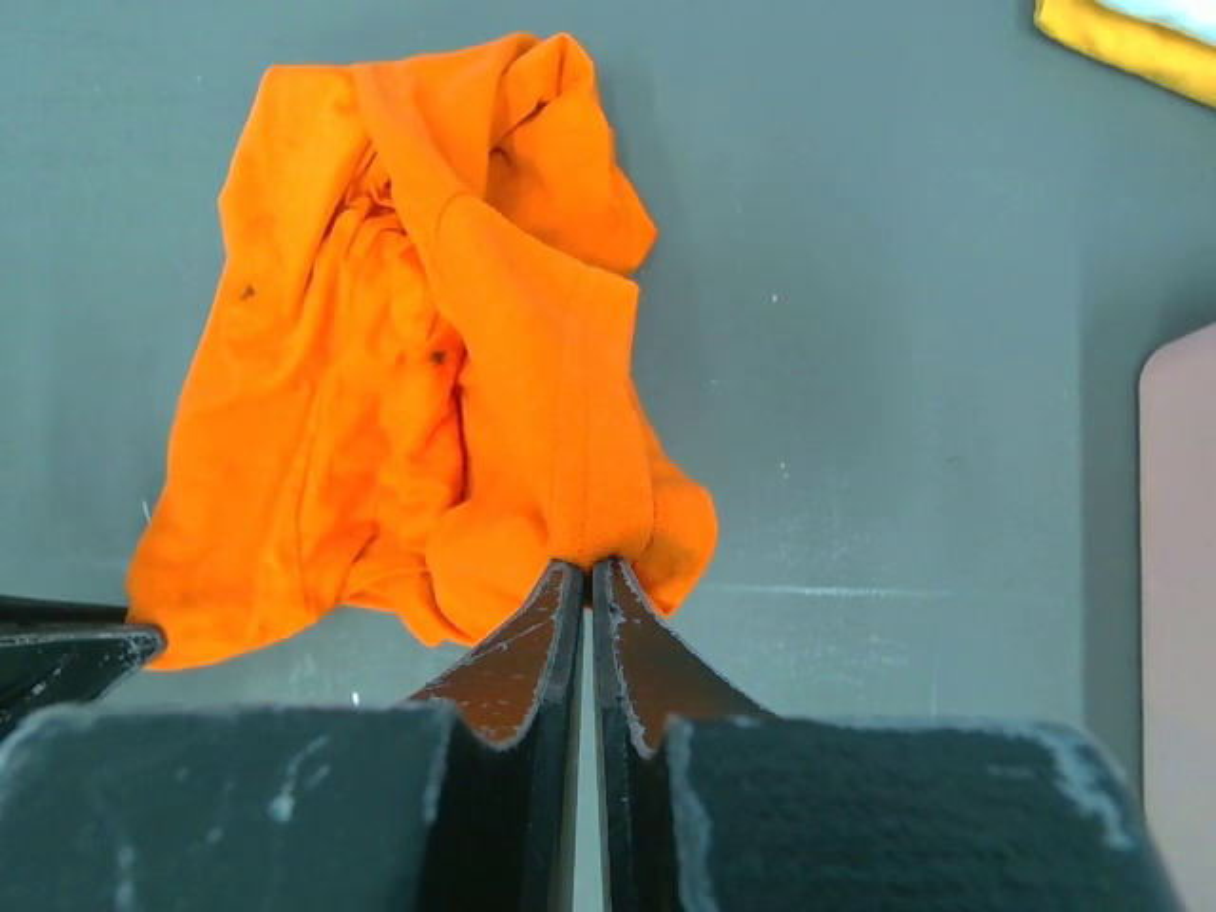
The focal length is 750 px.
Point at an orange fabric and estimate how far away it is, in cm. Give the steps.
Location: (411, 426)
Opposite edges: (356, 65), (433, 643)
Size in the image = √((433 − 356)² + (643 − 65)²) = 583 px
Actual size ≈ 27.2 cm
Depth = focal length × actual size ÷ size in the image = 750 × 27.2 ÷ 583 = 35.0 cm
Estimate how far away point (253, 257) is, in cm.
35.6
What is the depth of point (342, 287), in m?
0.350
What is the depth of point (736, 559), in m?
0.368
